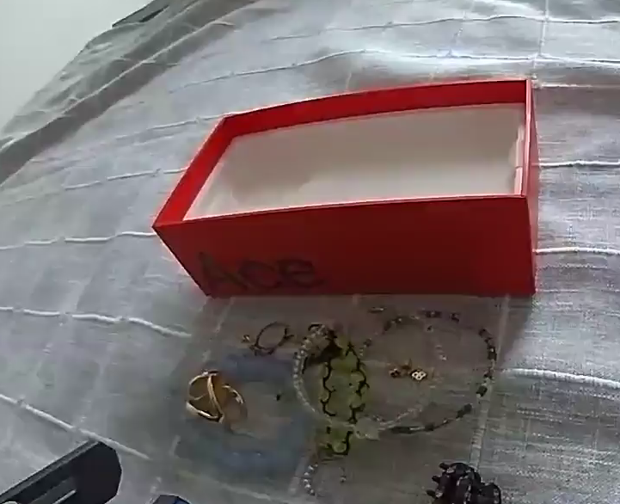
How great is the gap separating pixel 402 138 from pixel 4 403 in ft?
1.002

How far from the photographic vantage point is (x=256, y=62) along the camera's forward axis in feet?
1.672

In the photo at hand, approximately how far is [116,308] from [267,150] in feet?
0.447

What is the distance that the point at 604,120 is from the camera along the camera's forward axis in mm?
280

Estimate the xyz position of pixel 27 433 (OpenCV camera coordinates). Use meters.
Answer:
(-0.183, 0.101, 0.287)

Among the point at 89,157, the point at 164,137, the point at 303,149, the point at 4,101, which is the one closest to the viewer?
the point at 303,149

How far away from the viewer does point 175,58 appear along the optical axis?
610mm

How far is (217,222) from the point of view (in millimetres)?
244

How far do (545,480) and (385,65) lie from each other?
324 mm

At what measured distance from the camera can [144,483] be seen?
9.00 inches

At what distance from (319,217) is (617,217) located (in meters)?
0.146

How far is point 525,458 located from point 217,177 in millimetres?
219

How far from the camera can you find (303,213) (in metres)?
0.223

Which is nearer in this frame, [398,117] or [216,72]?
[398,117]

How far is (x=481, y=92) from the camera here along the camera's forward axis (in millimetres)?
251

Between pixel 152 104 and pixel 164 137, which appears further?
pixel 152 104

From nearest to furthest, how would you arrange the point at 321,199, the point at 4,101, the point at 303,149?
the point at 321,199 → the point at 303,149 → the point at 4,101

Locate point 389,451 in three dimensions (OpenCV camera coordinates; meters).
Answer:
(0.030, 0.077, 0.195)

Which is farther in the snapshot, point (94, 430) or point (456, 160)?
point (94, 430)

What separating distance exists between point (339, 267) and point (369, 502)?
10.6cm

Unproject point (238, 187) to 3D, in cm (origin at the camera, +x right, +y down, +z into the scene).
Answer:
(-3.9, -3.6, 28.6)

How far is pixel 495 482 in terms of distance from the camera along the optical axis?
169 mm

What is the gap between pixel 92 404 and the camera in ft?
0.911
